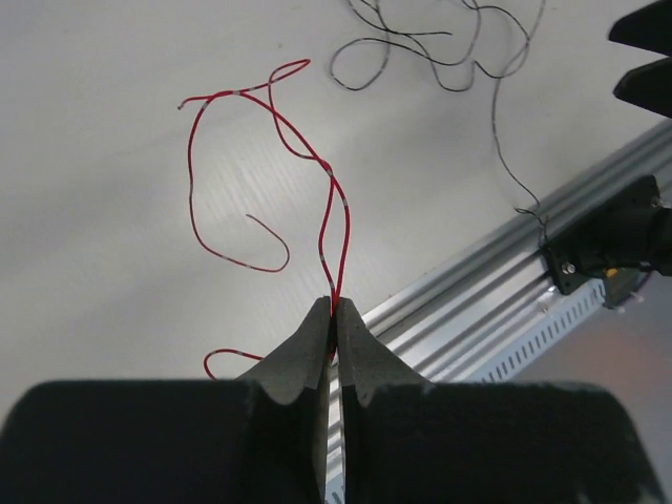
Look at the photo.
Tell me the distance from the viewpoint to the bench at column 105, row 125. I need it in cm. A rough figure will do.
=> 30
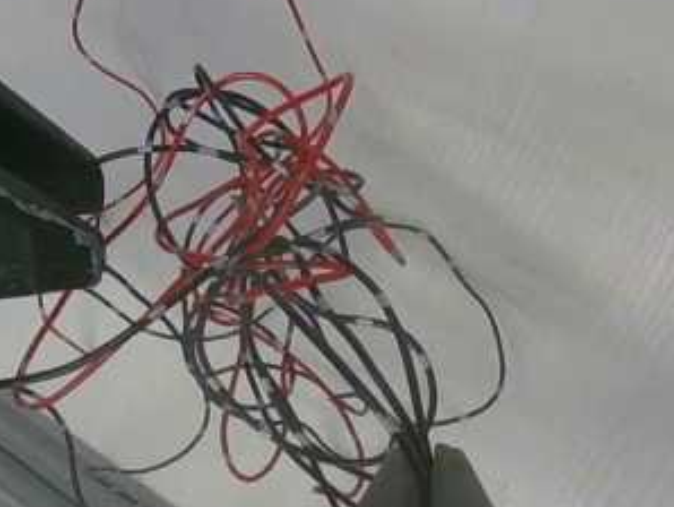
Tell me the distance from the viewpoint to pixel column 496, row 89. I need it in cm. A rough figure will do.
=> 28
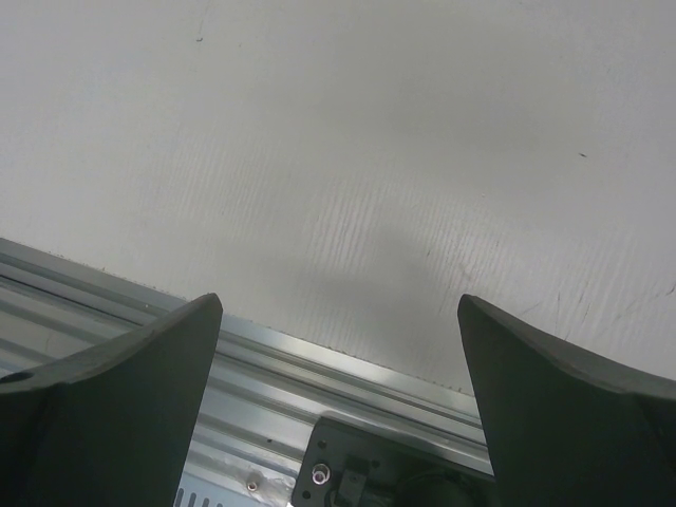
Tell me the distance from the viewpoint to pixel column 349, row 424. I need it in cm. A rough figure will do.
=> 30
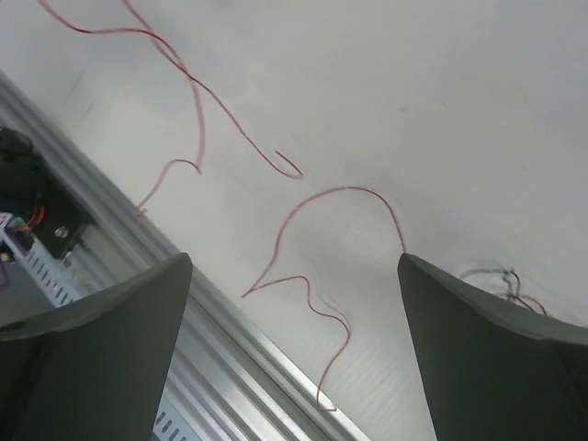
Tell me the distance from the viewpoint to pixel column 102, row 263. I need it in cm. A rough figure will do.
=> 42
